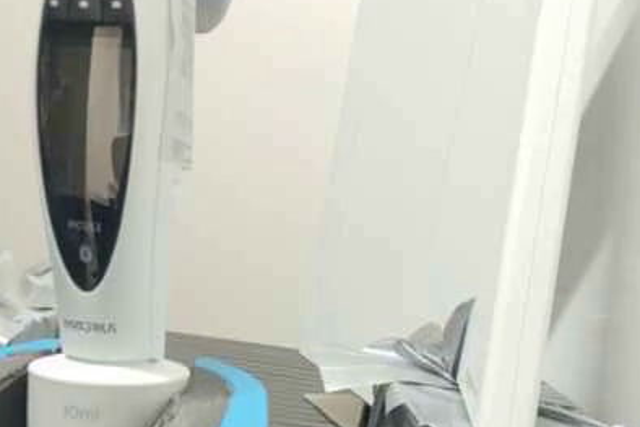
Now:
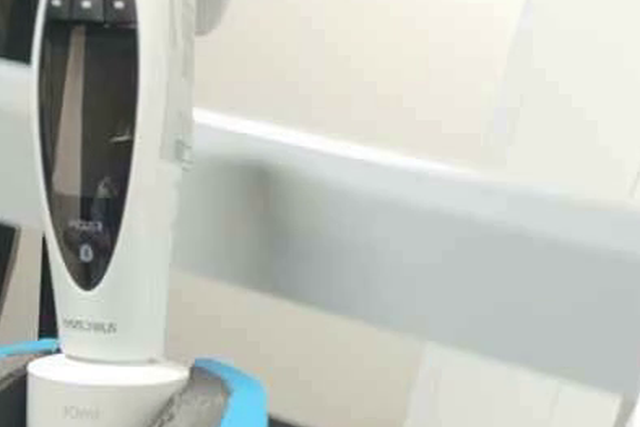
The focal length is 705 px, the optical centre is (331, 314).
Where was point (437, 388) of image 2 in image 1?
[353, 153]
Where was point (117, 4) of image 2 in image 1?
moved
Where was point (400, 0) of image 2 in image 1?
out of view
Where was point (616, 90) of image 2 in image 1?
out of view
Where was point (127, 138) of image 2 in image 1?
moved
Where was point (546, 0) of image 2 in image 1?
out of view
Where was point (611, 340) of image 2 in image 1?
out of view
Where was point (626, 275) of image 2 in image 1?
out of view
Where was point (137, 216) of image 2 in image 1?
moved
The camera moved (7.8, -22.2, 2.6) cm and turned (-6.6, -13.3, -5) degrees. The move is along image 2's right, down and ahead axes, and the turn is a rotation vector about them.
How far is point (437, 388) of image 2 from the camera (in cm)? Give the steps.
In image 1: (353, 153)
Lens distortion: small
With the camera's turn undone = (353, 153) rotated by (6.6, 13.3, 5) degrees = (544, 67)
Parallax in y = 67 - 388 = -321 px
Pixels from centre = 67 - 314 = -247 px
Depth = (focal length · move down - pixels from centre · move ahead) / parallax = (705 · (-22.2) - (-247) · 2.6) / (-321) = (-15651 - (-642.2)) / (-321) = -15008.8 / (-321) = 46.8 cm
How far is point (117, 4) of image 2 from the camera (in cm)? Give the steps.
In image 1: it moved, so can't triangulate
Depth ≈ 10.9 cm
